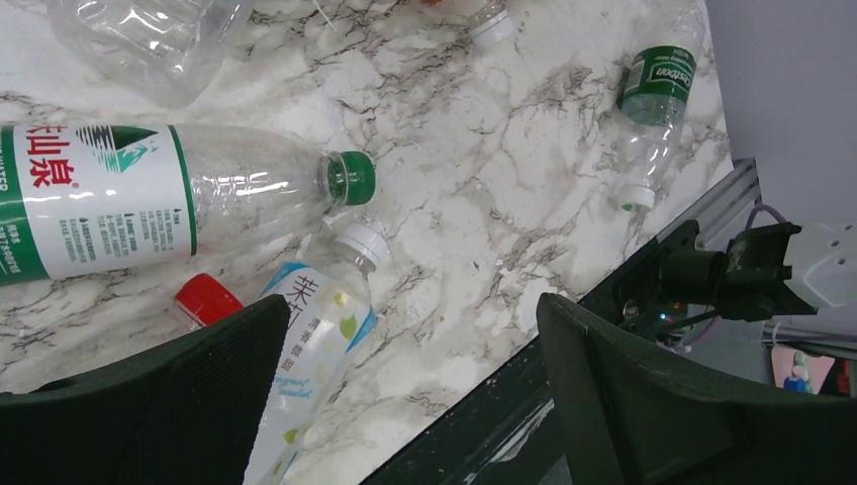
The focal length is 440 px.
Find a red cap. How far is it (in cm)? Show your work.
Position in the image: (206, 300)
Edge pixels: (193, 318), (222, 286)
Size in the image = sqrt((222 - 193)**2 + (318 - 286)**2) = 43 px
True size ~ 1.9 cm
Depth = focal length * true size / size in the image = 440 * 1.9 / 43 = 19.4 cm
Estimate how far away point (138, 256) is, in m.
0.186
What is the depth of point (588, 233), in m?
0.450
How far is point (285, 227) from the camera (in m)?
0.260
